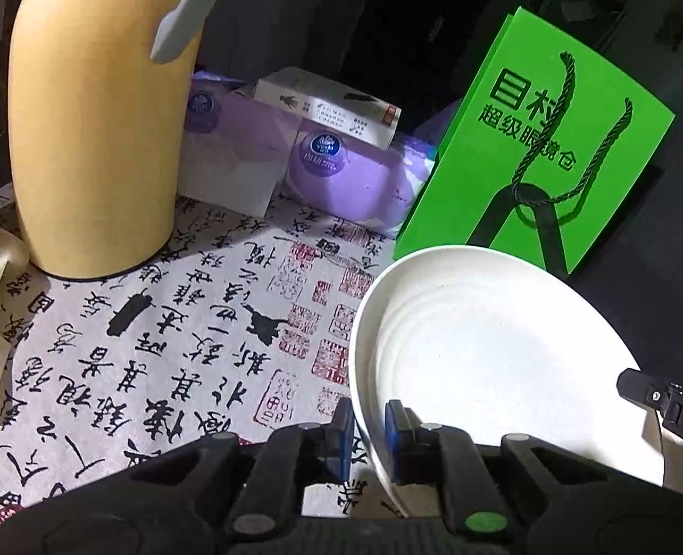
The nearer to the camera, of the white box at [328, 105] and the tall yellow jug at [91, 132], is the tall yellow jug.
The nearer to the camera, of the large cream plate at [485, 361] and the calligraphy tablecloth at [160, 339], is the large cream plate.
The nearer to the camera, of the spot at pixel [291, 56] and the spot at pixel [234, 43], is the spot at pixel [234, 43].
